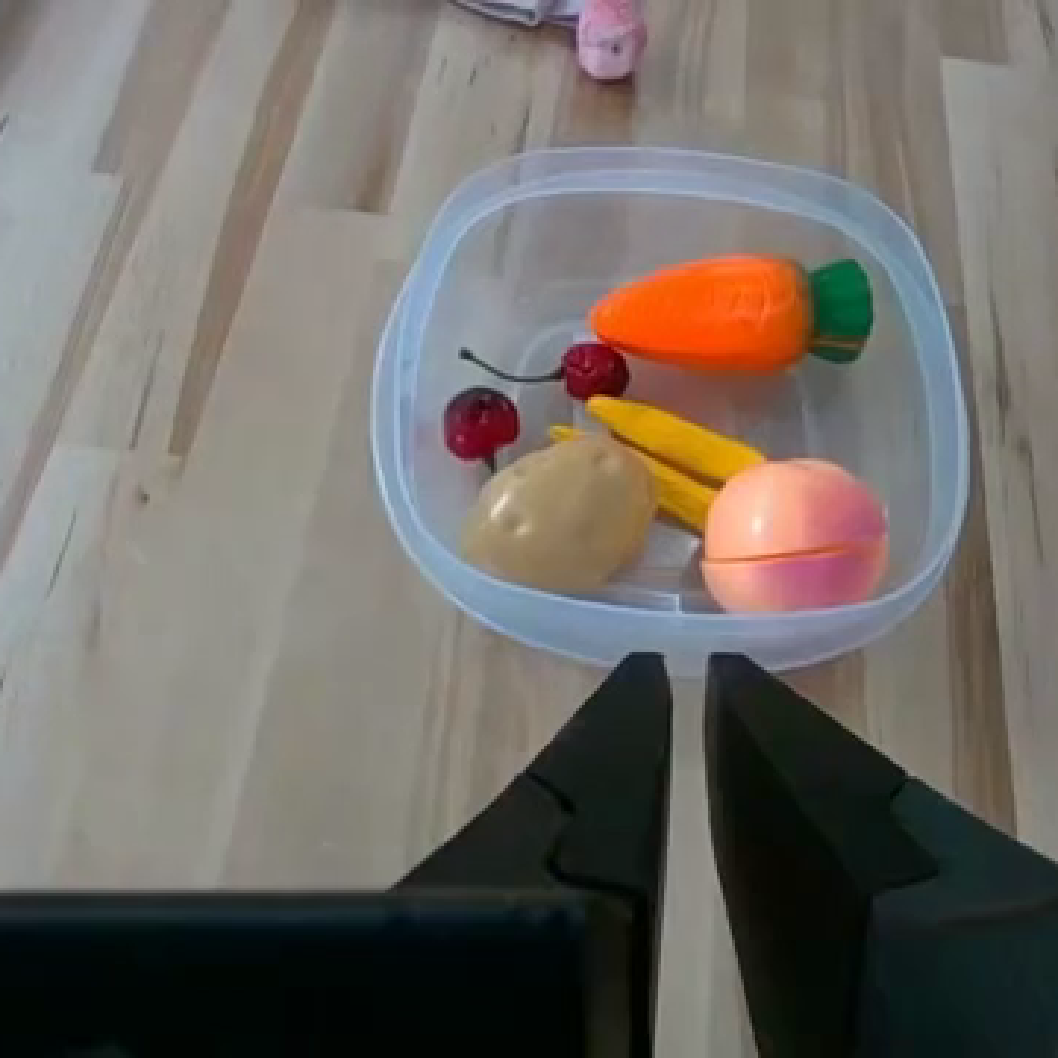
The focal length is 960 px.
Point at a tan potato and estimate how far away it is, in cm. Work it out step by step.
Pixel: (559, 518)
Opposite edges: (486, 486), (643, 538)
Apparent size = √((643 − 486)² + (538 − 486)²) = 165 px
Actual size ≈ 4.8 cm
Distance from the camera = focal length × actual size ÷ apparent size = 960 × 4.8 ÷ 165 = 27.9 cm
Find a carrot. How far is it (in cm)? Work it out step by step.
Pixel: (730, 312)
Opposite edges: (592, 314), (871, 314)
Apparent size = 871 − 592 = 279 px
Actual size ≈ 9.1 cm
Distance from the camera = focal length × actual size ÷ apparent size = 960 × 9.1 ÷ 279 = 31.3 cm
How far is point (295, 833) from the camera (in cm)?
26.5
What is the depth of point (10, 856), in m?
0.256
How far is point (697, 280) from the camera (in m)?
0.307
